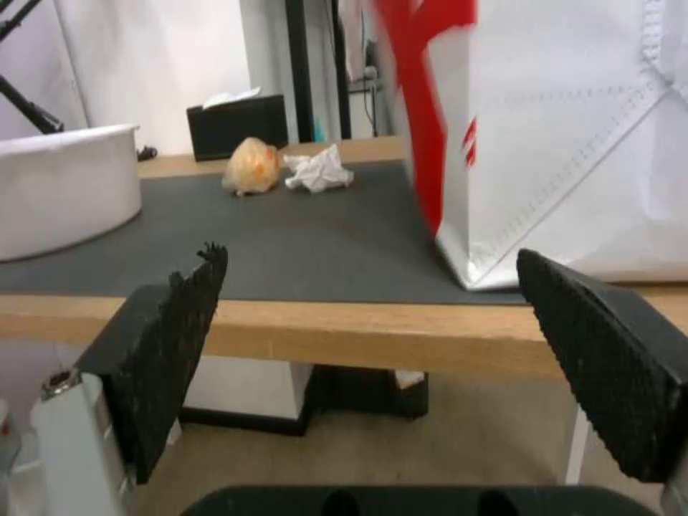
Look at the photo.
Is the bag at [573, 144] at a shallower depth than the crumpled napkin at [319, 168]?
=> Yes
